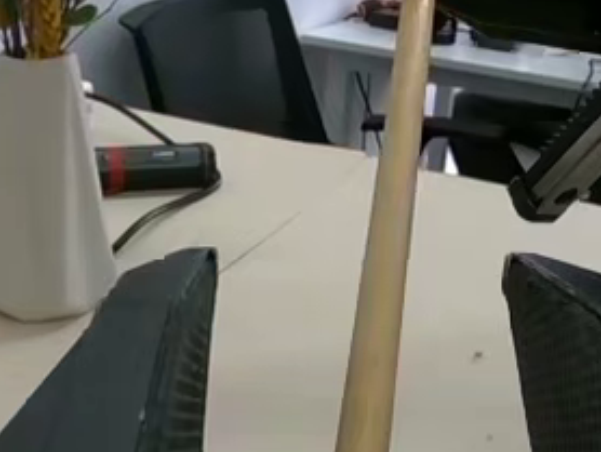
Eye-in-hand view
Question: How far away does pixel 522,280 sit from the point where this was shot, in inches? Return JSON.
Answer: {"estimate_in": 4.1}

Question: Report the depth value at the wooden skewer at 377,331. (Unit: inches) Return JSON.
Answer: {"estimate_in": 3.7}

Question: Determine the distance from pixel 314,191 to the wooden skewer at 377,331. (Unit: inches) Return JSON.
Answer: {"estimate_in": 24.6}

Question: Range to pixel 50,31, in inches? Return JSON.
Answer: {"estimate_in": 17.7}

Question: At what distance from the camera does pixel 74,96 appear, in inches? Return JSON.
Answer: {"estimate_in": 18.0}

